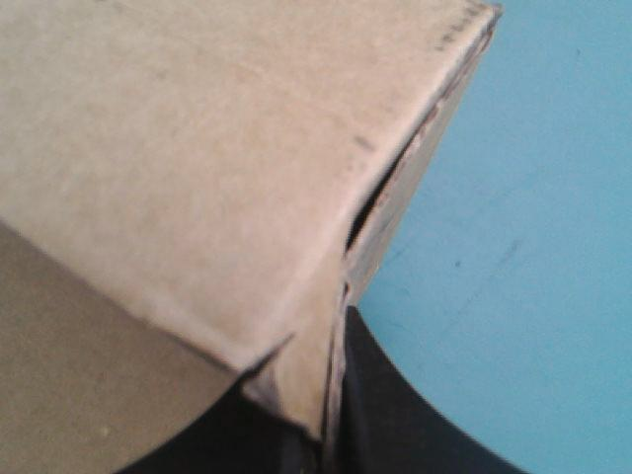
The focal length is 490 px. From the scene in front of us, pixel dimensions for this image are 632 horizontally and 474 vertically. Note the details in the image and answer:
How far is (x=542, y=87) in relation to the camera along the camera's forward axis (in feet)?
1.058

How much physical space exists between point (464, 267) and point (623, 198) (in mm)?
113

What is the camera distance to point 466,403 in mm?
299

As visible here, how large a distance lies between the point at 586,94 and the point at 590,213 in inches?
3.11

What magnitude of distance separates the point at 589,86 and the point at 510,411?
21.5cm

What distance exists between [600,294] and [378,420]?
292mm

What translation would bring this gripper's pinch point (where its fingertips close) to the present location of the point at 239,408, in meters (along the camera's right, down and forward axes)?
(-0.013, -0.002, -0.047)

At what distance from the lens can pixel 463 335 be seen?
0.304 m

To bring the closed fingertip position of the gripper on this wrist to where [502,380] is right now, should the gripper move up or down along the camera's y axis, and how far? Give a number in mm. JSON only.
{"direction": "down", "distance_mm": 70}

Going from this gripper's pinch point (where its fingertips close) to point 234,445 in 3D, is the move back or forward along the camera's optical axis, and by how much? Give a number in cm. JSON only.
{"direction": "back", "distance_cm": 5.7}

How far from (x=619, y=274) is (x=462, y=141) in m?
0.129

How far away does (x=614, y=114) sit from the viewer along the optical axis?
323mm

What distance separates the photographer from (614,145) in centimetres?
32.1

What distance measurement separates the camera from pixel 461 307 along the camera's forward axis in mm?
306

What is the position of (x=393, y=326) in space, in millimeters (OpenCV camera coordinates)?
(49, 70, 305)

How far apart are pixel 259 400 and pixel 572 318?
0.941ft

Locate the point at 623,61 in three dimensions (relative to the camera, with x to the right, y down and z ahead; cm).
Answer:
(20.5, -10.1, 32.7)

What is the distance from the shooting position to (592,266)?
1.021 feet

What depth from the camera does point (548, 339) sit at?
30.5 centimetres

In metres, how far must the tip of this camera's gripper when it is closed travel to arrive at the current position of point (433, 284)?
0.200

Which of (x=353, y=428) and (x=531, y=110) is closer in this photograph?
(x=353, y=428)

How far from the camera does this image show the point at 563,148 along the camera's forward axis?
0.319m

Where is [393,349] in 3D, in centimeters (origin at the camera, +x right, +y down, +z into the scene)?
(4.9, 8.4, 30.3)

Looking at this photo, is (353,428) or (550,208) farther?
(550,208)
